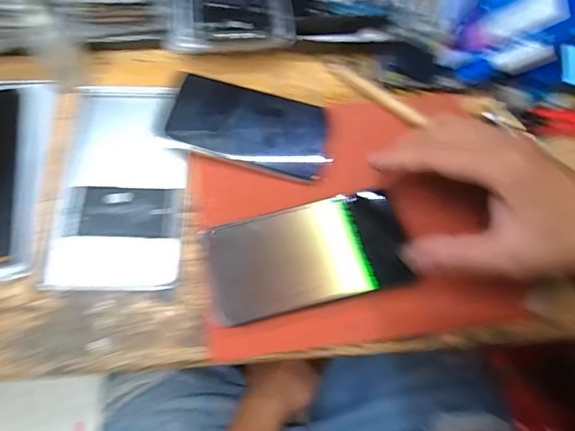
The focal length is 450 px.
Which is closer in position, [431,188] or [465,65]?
[431,188]

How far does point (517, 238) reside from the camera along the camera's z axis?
29.4 cm

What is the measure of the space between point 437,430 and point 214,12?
0.46 metres

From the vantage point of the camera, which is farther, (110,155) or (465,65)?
(465,65)

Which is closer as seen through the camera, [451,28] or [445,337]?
[445,337]

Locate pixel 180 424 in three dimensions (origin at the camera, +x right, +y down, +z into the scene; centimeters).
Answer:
(-11.5, 21.6, 48.4)

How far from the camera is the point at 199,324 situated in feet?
1.11

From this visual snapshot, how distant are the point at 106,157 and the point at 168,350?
170 millimetres

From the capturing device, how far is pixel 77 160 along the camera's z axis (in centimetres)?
37.0

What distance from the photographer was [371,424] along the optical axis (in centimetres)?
49.9

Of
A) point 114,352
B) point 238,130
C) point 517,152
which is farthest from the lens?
point 238,130

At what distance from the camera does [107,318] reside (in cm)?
33.4

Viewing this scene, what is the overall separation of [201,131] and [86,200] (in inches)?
4.48

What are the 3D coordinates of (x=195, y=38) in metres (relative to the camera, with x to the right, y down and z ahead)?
(-0.084, -0.159, 0.379)

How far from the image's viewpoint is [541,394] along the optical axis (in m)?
0.87

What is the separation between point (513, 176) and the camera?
0.29 metres

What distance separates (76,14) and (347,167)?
276mm

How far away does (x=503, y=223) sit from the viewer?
0.30 meters

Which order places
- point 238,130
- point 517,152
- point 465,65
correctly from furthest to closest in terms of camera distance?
point 465,65 → point 238,130 → point 517,152

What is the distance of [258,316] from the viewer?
34.1 cm

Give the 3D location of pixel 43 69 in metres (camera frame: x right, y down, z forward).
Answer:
(-0.231, -0.138, 0.385)

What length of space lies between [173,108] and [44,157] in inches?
4.72

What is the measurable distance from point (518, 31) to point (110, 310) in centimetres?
39.9
